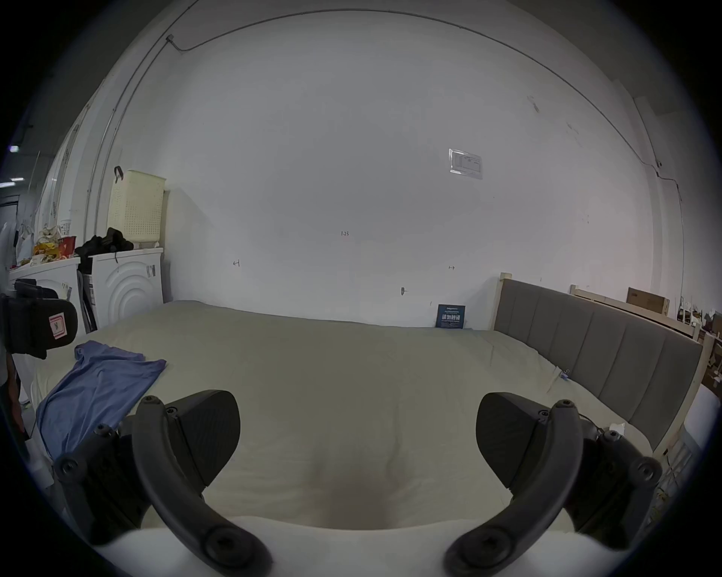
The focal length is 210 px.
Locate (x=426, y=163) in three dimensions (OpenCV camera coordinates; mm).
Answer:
(370, -711, 1043)

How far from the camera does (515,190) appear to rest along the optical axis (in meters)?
1.052

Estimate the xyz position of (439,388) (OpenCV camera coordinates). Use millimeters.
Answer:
(227, 290, 553)

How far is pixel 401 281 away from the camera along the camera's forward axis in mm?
1152

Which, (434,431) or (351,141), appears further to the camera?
(351,141)

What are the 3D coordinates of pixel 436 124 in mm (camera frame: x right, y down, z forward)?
(457, -997, 993)

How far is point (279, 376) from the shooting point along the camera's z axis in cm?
55.6

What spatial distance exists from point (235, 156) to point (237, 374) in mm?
1272

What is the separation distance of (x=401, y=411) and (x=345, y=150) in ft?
4.030

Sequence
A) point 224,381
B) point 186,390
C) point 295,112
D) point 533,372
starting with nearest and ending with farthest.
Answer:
point 186,390
point 224,381
point 533,372
point 295,112

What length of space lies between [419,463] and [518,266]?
1.304 metres

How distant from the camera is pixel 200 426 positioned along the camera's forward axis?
5.2 centimetres

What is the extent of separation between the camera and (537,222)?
1080mm

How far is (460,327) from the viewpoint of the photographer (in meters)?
1.191

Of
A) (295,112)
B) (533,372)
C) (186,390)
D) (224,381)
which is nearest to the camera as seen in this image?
(186,390)

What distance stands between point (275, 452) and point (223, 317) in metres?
0.875

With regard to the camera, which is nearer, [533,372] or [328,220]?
[533,372]

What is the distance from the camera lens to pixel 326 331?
3.139 ft

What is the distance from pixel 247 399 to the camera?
0.434 meters

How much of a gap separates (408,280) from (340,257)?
1.285ft

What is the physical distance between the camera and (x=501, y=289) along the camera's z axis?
1.074m

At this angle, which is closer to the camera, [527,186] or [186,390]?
[186,390]

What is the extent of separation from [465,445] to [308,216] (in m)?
1.163
